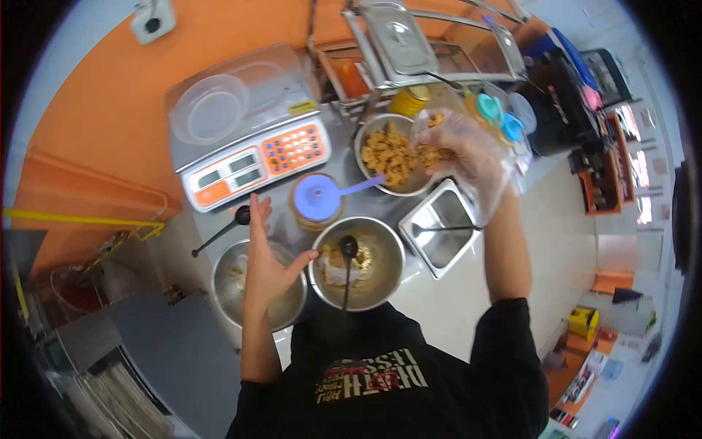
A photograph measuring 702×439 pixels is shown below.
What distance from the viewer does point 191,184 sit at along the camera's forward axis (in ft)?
1.233

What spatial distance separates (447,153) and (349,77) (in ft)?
1.262

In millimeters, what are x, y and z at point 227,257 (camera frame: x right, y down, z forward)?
(-253, 82, 418)

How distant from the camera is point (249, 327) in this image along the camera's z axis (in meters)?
0.293

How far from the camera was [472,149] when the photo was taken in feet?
0.740

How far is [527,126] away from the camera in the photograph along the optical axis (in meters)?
0.520

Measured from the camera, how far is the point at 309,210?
0.938ft

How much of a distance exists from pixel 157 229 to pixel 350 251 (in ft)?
3.657

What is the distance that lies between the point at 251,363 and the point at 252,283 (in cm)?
15.0

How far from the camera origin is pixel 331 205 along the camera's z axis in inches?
11.57

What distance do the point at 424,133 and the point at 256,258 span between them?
0.280m

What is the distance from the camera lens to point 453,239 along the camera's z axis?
1.804 ft

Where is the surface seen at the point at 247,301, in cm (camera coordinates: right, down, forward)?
(-15.1, 12.4, 29.6)

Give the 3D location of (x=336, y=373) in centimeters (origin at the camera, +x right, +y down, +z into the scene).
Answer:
(-1.6, 20.3, 24.5)

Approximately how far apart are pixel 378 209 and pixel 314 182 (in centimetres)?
31.8

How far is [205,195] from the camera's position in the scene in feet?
1.317

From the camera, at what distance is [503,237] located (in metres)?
0.263
